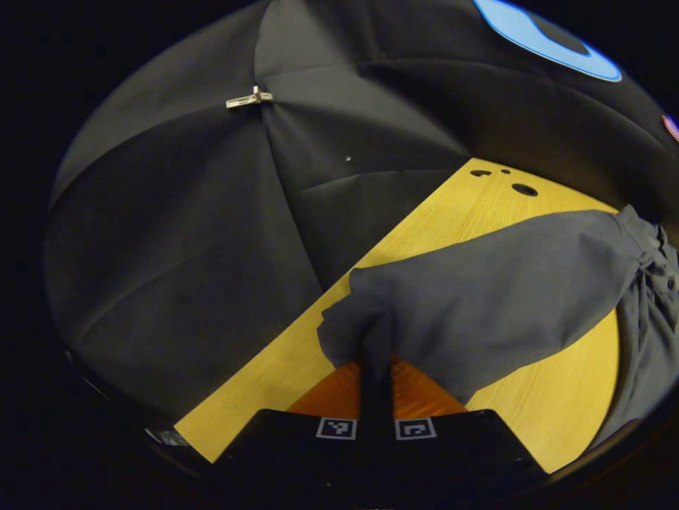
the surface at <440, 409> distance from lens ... 6.8 centimeters
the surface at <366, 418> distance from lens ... 6.9 centimeters
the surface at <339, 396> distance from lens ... 8.8 centimeters
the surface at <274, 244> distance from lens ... 51.7 centimeters
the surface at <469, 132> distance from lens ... 38.9 centimeters
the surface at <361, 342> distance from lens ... 14.6 centimeters
